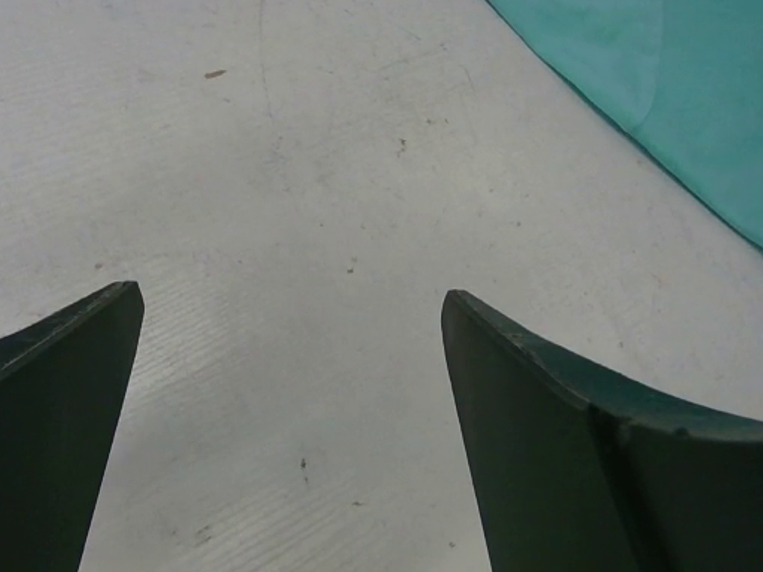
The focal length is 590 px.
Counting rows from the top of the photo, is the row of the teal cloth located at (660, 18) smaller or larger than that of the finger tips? Smaller.
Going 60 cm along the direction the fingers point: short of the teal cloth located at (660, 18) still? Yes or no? No.
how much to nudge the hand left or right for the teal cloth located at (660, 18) 25.8 cm to the right.
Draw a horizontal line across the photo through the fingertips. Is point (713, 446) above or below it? Below.
